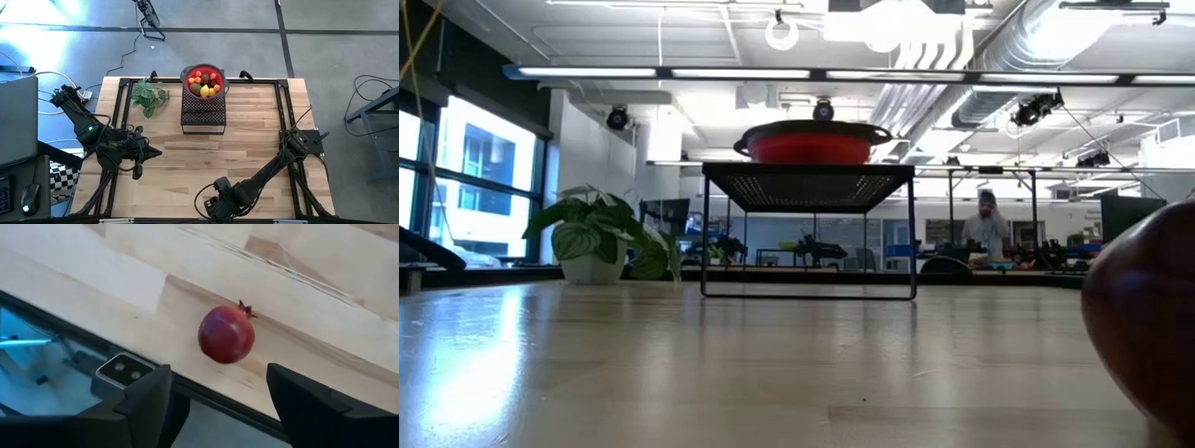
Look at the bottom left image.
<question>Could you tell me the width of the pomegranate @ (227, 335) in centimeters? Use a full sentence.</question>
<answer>A grasp on the pomegranate @ (227, 335) requires a jaw opening of about 4.5 centimetres.</answer>
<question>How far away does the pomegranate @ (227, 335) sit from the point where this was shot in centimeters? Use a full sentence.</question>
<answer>The scene depth at the pomegranate @ (227, 335) is 15.5 centimetres.</answer>
